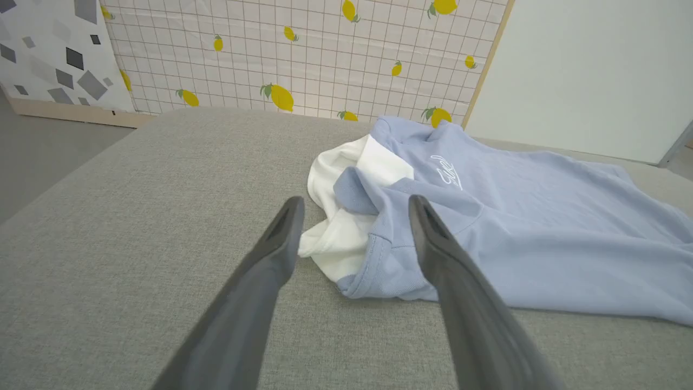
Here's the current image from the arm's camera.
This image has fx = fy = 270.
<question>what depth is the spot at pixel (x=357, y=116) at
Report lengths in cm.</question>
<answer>98.3cm</answer>
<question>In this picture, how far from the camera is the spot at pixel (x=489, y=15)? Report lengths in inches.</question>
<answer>31.0in</answer>
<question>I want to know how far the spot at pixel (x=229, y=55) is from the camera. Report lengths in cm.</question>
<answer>87.4cm</answer>
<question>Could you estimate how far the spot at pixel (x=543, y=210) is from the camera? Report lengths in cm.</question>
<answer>30.5cm</answer>
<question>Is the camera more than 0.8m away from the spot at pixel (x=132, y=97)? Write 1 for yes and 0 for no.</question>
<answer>1</answer>
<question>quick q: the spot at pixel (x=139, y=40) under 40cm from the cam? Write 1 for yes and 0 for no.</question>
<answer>0</answer>
